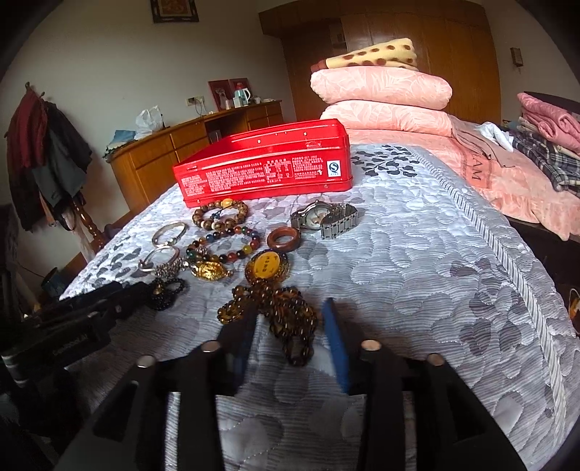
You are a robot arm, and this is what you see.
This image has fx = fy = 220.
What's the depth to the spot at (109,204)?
1.42 m
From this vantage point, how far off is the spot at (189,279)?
0.18 m
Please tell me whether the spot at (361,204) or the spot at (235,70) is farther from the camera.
the spot at (235,70)
